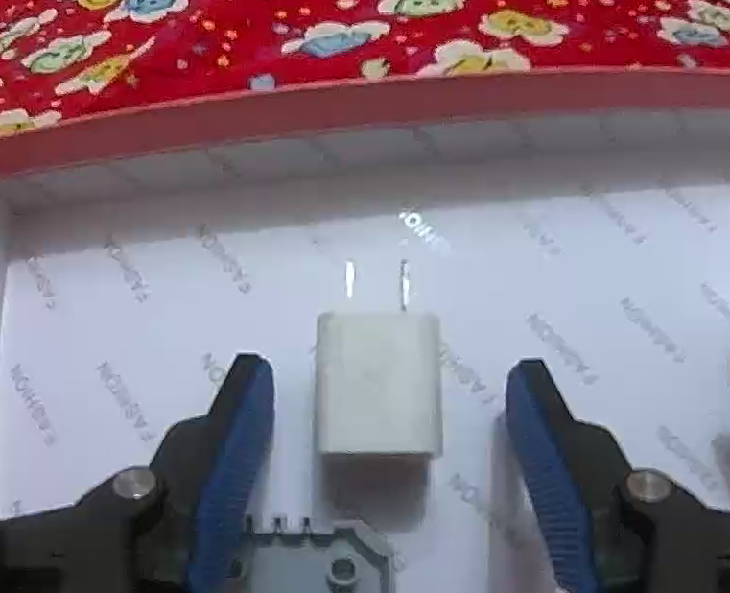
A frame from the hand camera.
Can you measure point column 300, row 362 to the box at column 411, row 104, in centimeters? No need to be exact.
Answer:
Approximately 7 cm
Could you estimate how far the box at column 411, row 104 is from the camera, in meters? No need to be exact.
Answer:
Approximately 0.14 m
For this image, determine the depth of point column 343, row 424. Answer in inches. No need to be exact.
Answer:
Approximately 4 in
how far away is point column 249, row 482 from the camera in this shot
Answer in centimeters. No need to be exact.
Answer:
Approximately 11 cm
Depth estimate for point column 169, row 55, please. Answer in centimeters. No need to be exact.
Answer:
Approximately 18 cm
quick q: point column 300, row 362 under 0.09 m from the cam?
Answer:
No
